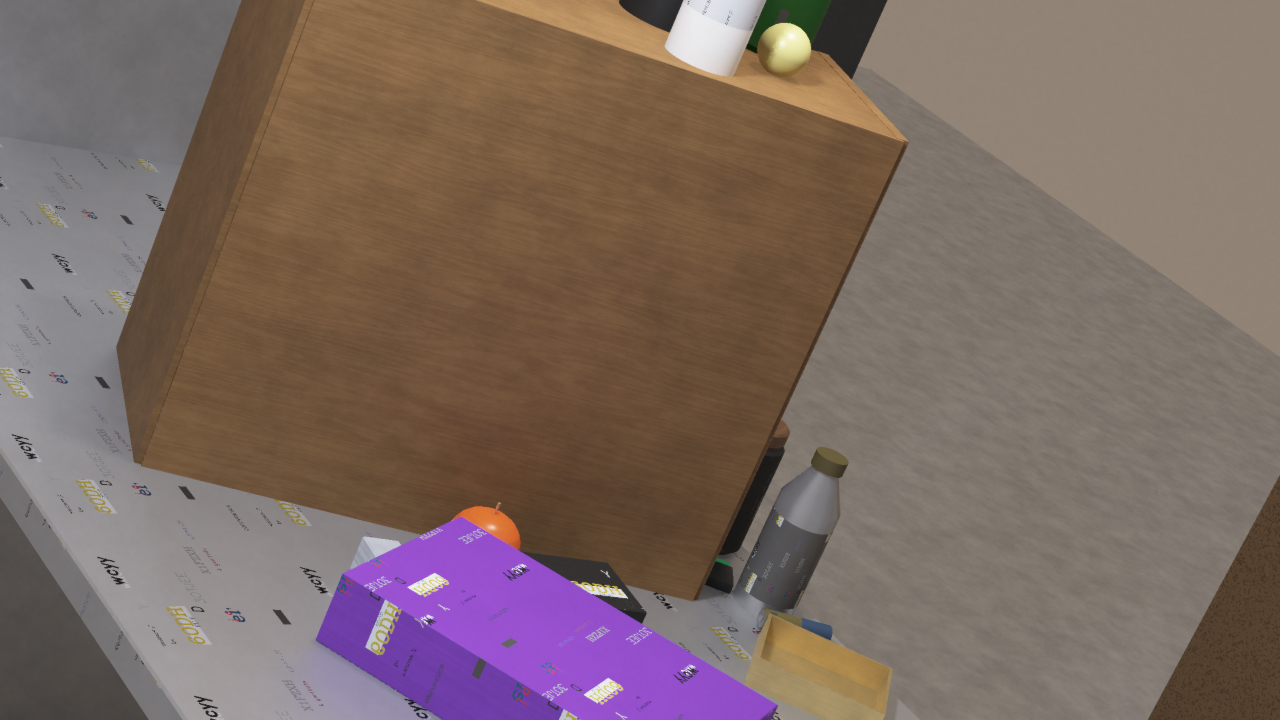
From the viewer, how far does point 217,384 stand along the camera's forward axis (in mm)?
2029

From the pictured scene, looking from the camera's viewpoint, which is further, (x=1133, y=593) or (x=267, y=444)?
(x=1133, y=593)

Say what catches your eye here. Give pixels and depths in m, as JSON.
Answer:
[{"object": "plug", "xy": [721, 576], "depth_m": 2.275}, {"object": "ball", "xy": [784, 50], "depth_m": 2.089}]

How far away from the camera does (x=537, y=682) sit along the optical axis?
1.846 meters

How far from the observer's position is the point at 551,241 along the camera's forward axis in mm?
2046

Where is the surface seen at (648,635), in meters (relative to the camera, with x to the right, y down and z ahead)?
(0.007, 0.211, 1.988)

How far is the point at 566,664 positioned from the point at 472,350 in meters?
0.303

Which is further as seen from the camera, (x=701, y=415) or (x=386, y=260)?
(x=701, y=415)

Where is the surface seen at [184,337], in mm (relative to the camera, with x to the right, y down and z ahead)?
(-353, -17, 2009)

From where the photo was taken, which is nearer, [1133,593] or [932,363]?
[1133,593]

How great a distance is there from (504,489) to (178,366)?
0.960 ft

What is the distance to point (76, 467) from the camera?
1.998 metres

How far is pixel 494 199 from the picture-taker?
2018mm

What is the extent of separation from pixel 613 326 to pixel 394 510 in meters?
0.235

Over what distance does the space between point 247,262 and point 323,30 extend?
19.4cm

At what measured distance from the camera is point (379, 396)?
206.8cm

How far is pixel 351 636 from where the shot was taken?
1887 mm

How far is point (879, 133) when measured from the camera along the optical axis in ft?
6.812
